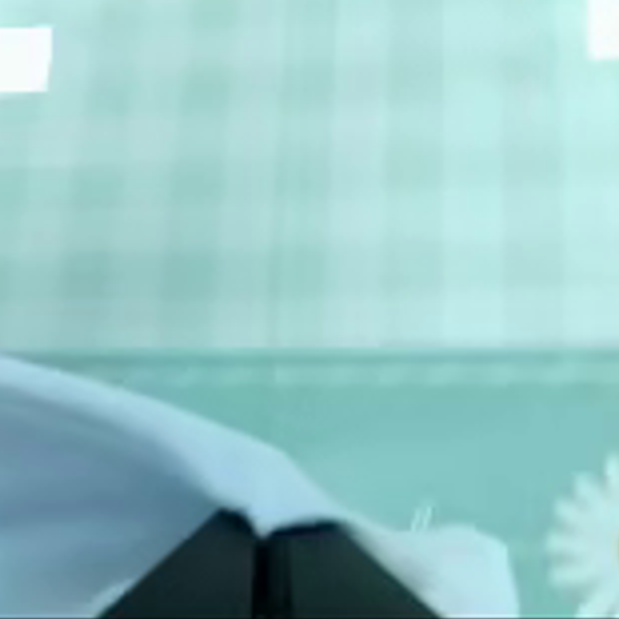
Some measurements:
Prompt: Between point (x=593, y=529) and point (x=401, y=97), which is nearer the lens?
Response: point (x=593, y=529)

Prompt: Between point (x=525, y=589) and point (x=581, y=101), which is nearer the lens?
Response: point (x=525, y=589)

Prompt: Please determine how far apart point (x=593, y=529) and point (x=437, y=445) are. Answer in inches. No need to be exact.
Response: 4

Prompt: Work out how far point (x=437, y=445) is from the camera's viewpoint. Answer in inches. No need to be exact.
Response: 23

